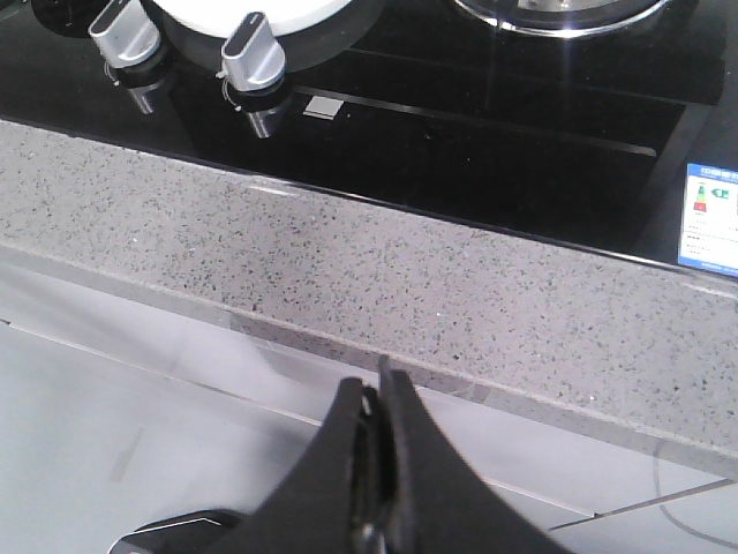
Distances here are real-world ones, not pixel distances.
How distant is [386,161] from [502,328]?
12.3cm

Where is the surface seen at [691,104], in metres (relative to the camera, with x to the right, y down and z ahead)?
(0.193, -0.094, 0.340)

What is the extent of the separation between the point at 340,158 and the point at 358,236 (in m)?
0.054

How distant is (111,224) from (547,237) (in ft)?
0.835

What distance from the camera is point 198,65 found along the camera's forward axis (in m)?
0.394

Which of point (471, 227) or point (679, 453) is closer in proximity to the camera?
point (679, 453)

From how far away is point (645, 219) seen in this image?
308 mm

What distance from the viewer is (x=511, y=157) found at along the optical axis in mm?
336

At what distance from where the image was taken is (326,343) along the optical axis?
29.9cm

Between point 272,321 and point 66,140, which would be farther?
point 66,140

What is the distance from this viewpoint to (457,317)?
29.7 centimetres

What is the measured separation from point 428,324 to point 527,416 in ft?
0.218

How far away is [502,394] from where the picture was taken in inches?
11.04

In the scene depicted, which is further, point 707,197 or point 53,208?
point 53,208

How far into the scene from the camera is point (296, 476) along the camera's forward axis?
0.076 m

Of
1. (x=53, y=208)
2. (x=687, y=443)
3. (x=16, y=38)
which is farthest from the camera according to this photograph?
(x=16, y=38)

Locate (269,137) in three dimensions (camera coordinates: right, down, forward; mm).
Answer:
(-61, -79, 360)

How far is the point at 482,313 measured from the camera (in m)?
0.297

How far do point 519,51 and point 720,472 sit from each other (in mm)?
266

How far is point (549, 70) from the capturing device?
363mm

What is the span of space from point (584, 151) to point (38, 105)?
0.358 m

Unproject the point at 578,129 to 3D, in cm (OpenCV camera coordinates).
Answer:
(12.6, -7.9, 34.0)

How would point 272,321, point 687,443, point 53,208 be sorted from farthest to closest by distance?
point 53,208 > point 272,321 > point 687,443
